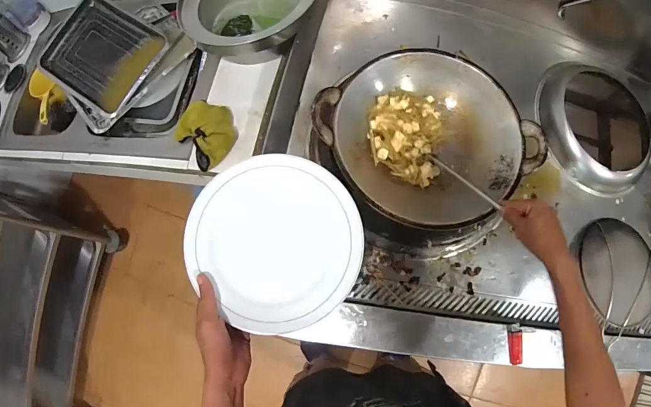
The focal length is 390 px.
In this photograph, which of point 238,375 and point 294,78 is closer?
point 238,375

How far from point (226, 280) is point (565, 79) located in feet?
2.531

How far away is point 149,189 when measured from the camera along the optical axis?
1.397 metres

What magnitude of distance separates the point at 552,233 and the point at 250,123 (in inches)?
24.07

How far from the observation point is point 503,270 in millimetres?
660

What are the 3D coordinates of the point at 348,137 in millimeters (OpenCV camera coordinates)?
(37, -112, 644)

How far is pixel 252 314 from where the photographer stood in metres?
0.465

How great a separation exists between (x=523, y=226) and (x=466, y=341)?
0.235m

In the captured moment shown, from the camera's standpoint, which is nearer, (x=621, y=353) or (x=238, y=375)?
(x=238, y=375)

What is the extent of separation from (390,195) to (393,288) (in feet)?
0.550

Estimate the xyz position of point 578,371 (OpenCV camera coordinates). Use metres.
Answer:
(0.274, 0.180, 0.326)

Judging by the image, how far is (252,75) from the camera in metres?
0.820

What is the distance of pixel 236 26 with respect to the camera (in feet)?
2.634

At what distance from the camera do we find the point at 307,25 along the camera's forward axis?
2.411 feet

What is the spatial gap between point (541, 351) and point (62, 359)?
1562 mm

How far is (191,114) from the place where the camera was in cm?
79.3

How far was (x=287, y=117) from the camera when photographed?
723 millimetres

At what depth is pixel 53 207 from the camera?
1.213 meters

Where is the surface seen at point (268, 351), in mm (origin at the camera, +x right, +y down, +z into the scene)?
(-235, 569, 1431)

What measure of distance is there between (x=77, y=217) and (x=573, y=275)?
1.535 metres
